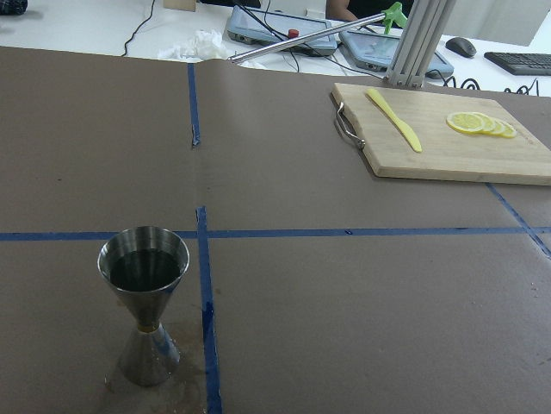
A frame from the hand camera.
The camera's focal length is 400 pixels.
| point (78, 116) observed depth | 508 millimeters |
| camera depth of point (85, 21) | 991 millimeters |
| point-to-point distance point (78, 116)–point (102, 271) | 366 millimeters |
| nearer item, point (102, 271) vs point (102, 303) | point (102, 271) |
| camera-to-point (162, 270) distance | 241 millimeters |
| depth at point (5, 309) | 305 millimeters |
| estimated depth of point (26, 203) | 386 millimeters |
